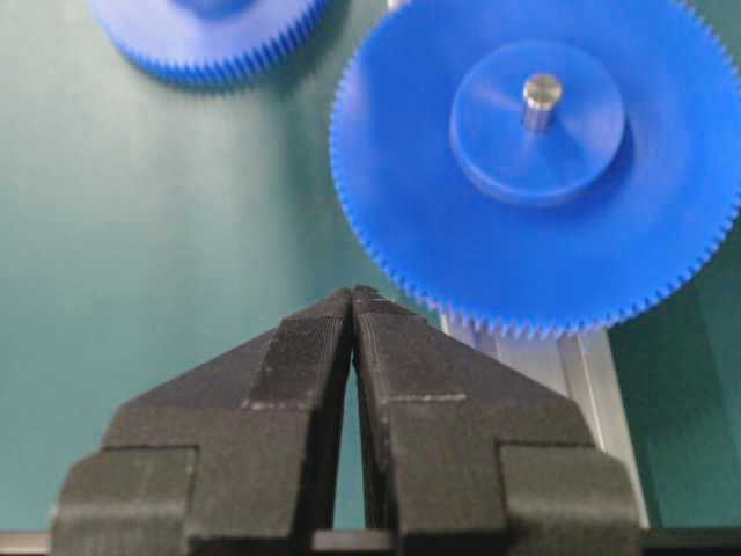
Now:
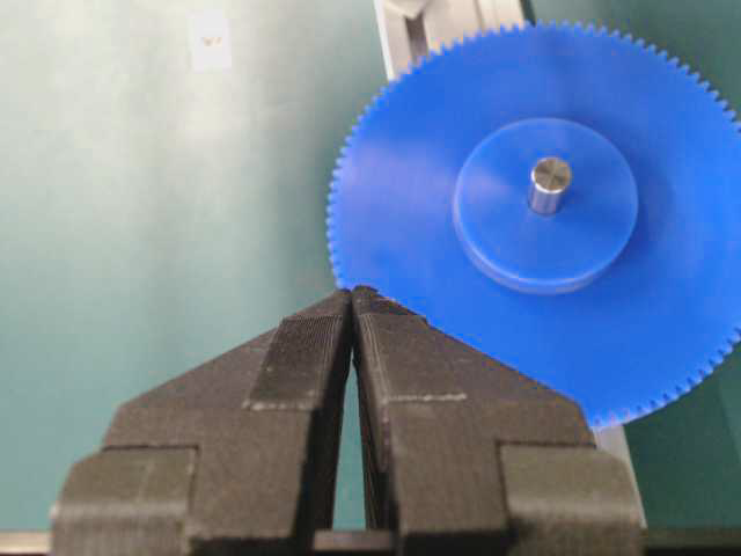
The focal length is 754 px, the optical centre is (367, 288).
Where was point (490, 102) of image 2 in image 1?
[484, 28]
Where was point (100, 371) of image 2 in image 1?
[111, 295]
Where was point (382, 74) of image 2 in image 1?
[379, 9]
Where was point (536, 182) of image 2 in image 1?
[528, 97]
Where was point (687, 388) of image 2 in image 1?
[667, 293]
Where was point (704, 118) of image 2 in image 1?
[687, 42]
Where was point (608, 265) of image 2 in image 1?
[595, 178]
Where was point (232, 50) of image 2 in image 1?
out of view
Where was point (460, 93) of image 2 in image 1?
[455, 20]
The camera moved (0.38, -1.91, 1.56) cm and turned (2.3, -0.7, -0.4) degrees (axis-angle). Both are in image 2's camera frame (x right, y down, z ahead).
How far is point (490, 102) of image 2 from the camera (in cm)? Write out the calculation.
Match in image 1: (484, 28)
Lens distortion: small
Without the rotation = (484, 28) rotated by (-2.3, 0.7, 0.4) degrees = (494, 62)
Parallax in y = 62 − 102 = -40 px
Pixels from centre = 62 − 288 = -226 px
Depth = (focal length × move down − pixels from centre × move ahead) / parallax = (754 × (-1.91) − (-226) × 1.56) / (-40) = (-1440.14 − (-352.56)) / (-40) = -1087.58 / (-40) = 27.2 cm
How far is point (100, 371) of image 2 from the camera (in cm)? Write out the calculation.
Match in image 1: (111, 295)
Lens distortion: small
Without the rotation = (111, 295) rotated by (-2.3, 0.7, 0.4) degrees = (121, 323)
Parallax in y = 323 − 371 = -48 px
Pixels from centre = 323 − 288 = 35 px
Depth = (focal length × move down − pixels from centre × move ahead) / parallax = (754 × (-1.91) − 35 × 1.56) / (-48) = (-1440.14 − 54.6) / (-48) = -1494.74 / (-48) = 31.1 cm
